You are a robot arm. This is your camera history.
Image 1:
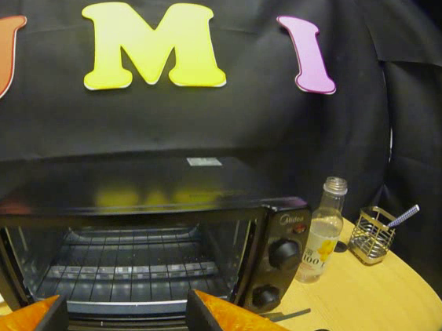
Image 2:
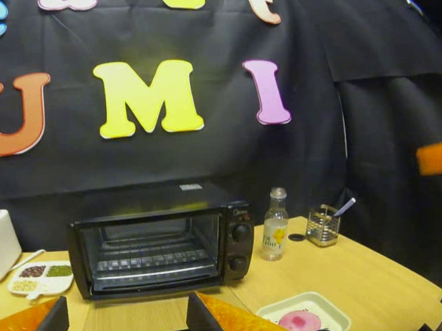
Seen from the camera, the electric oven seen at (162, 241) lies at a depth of 52.5 centimeters.
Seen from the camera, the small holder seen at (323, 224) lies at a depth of 60.2 centimeters.
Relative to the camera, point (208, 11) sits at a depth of 85.2 centimeters.
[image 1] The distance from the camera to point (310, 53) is 65.3 centimeters.
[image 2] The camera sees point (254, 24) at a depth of 91.4 centimeters.
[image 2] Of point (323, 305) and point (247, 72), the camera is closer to point (323, 305).
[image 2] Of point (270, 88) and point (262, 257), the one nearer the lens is point (262, 257).
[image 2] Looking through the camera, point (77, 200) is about 61.1 centimeters away.
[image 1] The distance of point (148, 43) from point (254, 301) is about 58.6 centimeters.
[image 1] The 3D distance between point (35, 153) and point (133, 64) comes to 31.1 centimeters.
